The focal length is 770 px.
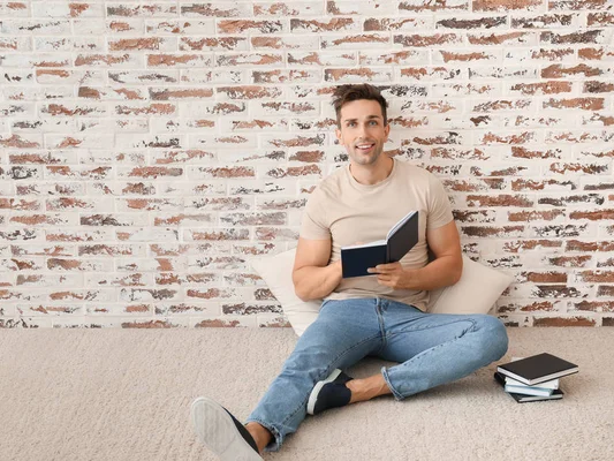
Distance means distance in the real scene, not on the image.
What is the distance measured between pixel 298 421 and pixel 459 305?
3.49 ft

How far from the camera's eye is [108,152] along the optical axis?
344 cm

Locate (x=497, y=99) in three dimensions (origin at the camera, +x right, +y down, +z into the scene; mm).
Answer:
(826, -568, 3356)

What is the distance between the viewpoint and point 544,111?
132 inches

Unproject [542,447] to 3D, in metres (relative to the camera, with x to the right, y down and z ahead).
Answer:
(0.74, 0.68, 2.41)

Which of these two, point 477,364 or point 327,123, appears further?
point 327,123

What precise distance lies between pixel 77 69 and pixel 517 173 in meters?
1.99

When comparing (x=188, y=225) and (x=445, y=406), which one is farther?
(x=188, y=225)

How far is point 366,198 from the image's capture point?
3.15 metres

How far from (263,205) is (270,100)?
0.47 m

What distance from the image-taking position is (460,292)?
332 centimetres

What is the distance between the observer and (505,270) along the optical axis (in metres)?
3.51

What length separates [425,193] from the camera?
3.17 metres

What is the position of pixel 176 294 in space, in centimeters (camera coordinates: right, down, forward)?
(-60, 30, 357)

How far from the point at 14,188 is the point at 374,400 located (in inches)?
74.9

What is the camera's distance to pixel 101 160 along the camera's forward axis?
11.3ft

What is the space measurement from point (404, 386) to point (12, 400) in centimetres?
143

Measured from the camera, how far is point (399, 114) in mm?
3376

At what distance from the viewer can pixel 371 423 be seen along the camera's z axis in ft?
8.54

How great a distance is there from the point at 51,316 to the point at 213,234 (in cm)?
86
